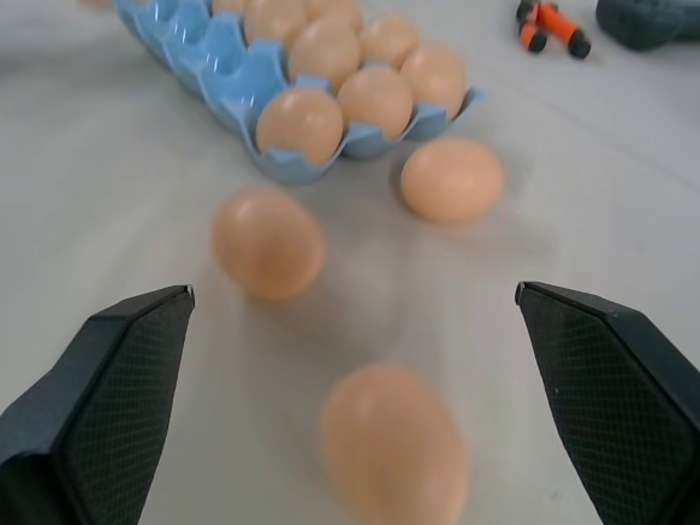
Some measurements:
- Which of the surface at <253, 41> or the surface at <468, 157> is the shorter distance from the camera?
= surface at <468, 157>
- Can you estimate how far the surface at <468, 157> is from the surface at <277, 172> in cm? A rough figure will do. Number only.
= 9
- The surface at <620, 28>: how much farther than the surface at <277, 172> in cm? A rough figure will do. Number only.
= 22
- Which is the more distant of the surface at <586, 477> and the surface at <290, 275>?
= surface at <290, 275>
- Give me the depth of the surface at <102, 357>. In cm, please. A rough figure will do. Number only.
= 6
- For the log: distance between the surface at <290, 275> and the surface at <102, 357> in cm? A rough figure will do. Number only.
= 11
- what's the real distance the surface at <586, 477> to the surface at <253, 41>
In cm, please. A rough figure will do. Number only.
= 29
